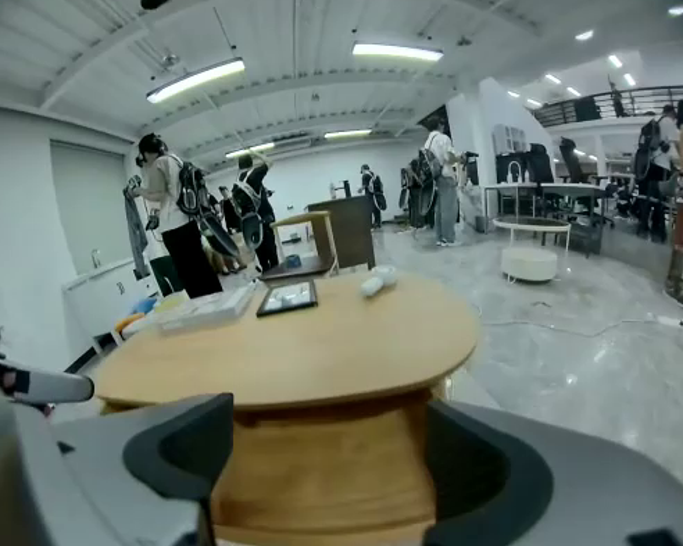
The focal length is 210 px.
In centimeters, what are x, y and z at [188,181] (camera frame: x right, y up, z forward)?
(-109.3, 69.3, 126.6)

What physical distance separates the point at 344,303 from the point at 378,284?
3.72 inches

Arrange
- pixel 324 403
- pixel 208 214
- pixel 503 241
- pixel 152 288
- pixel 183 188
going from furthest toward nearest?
pixel 503 241 → pixel 152 288 → pixel 208 214 → pixel 183 188 → pixel 324 403

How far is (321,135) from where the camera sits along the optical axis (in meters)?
4.719

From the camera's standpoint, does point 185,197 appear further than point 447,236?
No

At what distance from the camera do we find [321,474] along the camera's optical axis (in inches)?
8.58

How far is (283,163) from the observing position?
15.725 ft

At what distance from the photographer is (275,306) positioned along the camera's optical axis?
0.522m

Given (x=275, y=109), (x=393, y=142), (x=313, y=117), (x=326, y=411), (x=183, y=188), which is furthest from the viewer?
(x=393, y=142)

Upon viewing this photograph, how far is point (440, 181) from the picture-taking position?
2451 millimetres

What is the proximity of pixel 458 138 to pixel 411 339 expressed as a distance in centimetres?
491.2

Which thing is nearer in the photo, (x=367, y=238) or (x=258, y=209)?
(x=367, y=238)

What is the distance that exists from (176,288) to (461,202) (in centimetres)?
464.8

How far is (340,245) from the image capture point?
5.498 ft

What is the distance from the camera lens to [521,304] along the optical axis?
1.103 meters

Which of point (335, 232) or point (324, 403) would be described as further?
point (335, 232)

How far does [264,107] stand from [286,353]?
4.567 m

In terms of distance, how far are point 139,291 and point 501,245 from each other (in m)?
4.460

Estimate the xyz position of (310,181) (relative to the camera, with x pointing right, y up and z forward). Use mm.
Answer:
(-743, 2251, 4962)

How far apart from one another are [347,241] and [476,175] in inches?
130.00

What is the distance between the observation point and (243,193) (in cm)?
237.5

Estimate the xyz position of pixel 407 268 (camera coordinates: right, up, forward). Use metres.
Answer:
(0.665, 0.048, 2.088)

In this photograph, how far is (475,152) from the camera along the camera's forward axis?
3.172m
